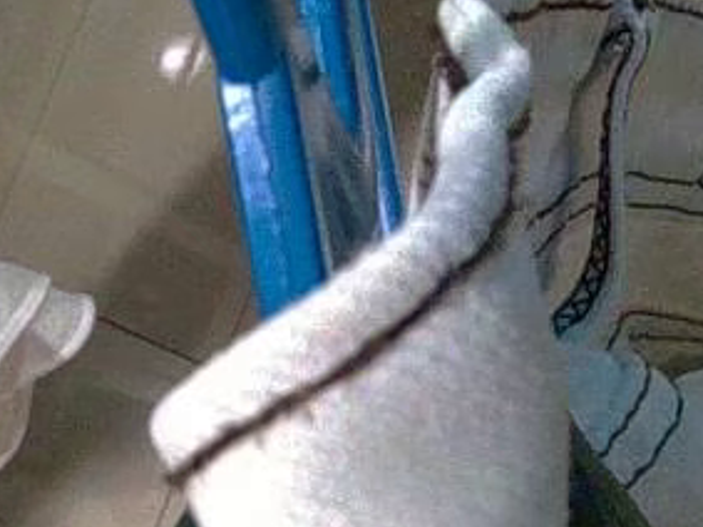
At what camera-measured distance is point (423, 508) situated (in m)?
0.056

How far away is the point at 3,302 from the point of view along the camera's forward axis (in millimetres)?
559

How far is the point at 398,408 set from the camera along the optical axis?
0.056m

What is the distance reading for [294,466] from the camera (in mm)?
55

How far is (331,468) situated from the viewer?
0.181 feet

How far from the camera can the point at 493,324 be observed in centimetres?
6.0

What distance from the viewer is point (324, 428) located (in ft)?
0.180

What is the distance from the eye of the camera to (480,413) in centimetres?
5.9

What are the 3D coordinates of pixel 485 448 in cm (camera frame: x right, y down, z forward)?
(0.8, 1.1, 5.8)

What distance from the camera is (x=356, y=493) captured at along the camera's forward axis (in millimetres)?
55
